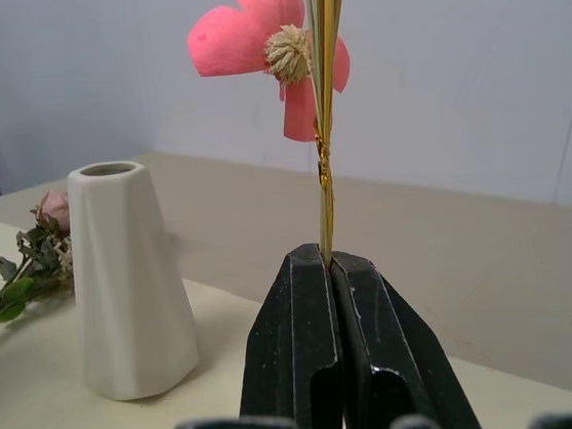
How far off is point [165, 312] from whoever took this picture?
approximately 249 mm
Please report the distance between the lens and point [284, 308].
approximately 68 mm
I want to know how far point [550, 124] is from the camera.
approximately 548 mm
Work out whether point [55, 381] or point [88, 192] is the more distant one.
point [55, 381]
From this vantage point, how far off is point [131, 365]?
approximately 244 mm
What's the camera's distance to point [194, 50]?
approximately 100 mm
